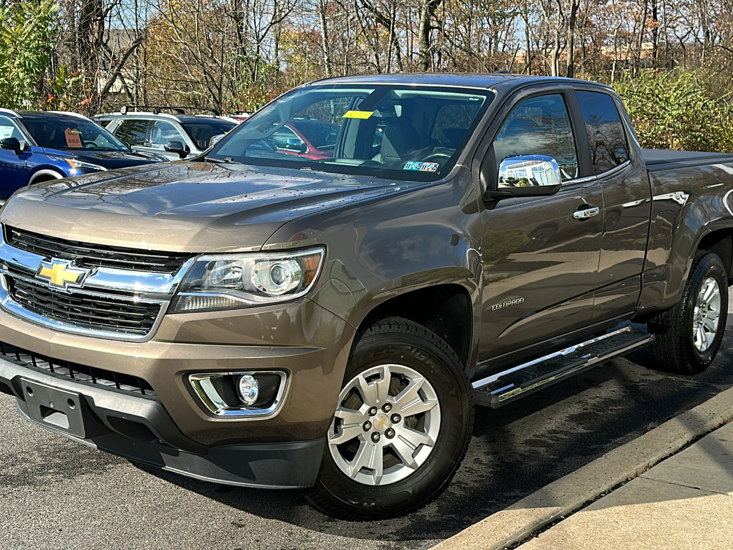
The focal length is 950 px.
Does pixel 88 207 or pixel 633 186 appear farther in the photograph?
pixel 633 186

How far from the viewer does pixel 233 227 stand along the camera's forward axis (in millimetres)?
3569

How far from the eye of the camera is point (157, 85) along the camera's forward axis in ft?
109

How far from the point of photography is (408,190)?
415cm

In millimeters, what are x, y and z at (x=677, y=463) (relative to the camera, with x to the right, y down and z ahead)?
(1506, 914, 4607)

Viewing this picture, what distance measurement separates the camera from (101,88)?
28.1 m

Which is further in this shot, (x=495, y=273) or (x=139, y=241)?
(x=495, y=273)

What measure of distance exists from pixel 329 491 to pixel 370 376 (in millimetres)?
488

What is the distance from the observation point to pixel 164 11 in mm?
28904

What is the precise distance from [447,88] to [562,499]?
2238 mm

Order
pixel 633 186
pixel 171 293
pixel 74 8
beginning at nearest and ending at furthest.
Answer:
1. pixel 171 293
2. pixel 633 186
3. pixel 74 8

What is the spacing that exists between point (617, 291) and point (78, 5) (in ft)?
79.0

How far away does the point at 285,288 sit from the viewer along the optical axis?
3548mm

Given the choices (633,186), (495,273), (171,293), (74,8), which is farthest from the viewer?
(74,8)

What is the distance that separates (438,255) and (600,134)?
2.00 metres

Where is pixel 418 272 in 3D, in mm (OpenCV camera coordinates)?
(218, -11, 3979)

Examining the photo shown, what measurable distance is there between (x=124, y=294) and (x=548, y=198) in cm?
227

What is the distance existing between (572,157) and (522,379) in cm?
131

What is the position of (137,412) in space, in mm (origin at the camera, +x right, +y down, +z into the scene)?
(-838, 503, 3500)

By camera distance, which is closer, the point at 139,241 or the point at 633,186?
the point at 139,241

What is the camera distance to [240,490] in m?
4.42

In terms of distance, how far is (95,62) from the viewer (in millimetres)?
26762

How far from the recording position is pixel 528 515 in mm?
3894
